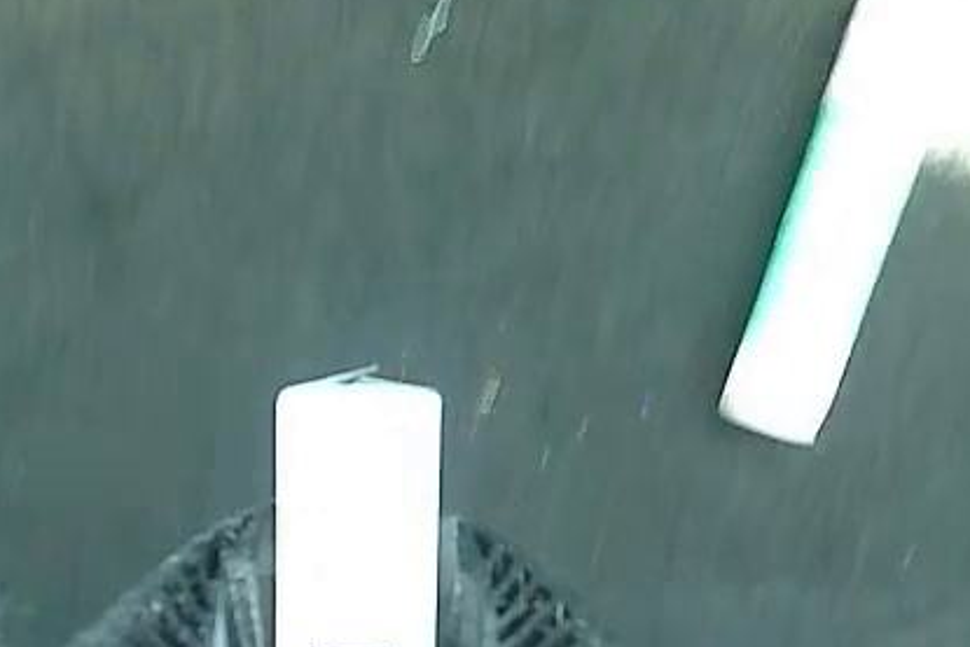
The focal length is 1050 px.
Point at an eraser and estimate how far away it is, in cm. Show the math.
Location: (865, 150)
Endpoints: (801, 173), (904, 211)
Size in pixels = √((904 − 801)² + (211 − 173)²) = 110 px
Real size ≈ 2.1 cm
Distance = focal length × real size / size in pixels = 1050 × 2.1 / 110 = 20.0 cm
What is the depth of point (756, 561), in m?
0.233
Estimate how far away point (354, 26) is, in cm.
21.5
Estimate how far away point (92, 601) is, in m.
0.236
